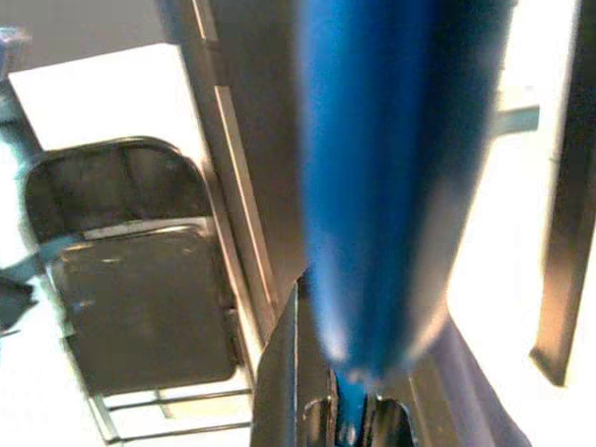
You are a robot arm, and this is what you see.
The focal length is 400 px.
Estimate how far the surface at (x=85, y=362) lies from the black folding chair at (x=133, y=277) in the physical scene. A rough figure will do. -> 0.25 meters
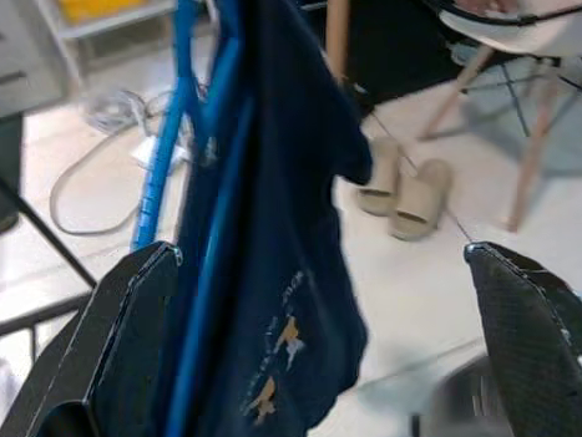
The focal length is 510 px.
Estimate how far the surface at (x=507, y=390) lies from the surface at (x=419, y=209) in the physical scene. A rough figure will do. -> 1.04 meters
